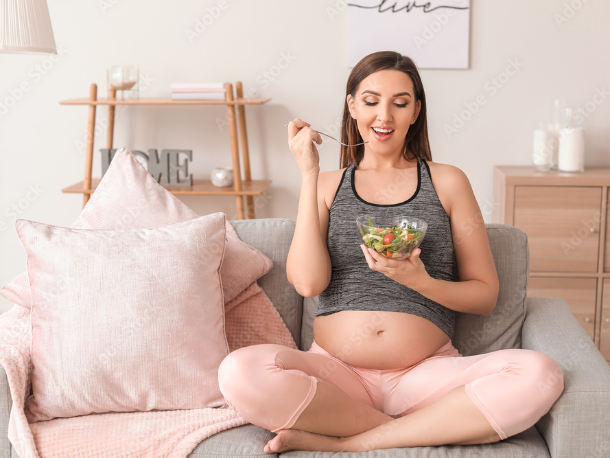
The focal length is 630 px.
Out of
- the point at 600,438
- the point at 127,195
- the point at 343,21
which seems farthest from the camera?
the point at 343,21

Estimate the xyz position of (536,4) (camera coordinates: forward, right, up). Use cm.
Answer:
(278, 102, 99)

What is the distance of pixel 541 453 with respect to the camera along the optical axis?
1.26 metres

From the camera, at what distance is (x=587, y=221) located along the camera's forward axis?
8.51ft

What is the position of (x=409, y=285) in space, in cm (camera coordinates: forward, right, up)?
(141, 23, -13)

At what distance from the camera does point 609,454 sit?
4.02ft

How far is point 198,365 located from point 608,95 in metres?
2.34

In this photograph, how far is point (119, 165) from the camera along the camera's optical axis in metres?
1.73

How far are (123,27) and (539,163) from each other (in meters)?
1.99

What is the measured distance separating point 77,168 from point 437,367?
221 centimetres

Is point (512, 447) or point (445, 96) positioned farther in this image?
point (445, 96)

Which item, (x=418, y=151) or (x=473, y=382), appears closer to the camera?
(x=473, y=382)

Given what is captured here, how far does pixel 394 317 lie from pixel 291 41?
1783mm

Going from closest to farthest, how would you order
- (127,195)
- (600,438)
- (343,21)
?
(600,438)
(127,195)
(343,21)

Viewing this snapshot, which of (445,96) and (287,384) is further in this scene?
(445,96)

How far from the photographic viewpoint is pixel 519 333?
165 centimetres

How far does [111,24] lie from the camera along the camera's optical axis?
2.89m

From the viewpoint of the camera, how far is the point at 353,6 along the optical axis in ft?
9.23

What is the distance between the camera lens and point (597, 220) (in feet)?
8.49

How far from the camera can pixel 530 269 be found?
2.65 metres

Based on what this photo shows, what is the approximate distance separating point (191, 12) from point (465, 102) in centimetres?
132

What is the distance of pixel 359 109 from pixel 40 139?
1996mm

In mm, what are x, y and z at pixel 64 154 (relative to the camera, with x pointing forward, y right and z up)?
(3005, -1162, 358)
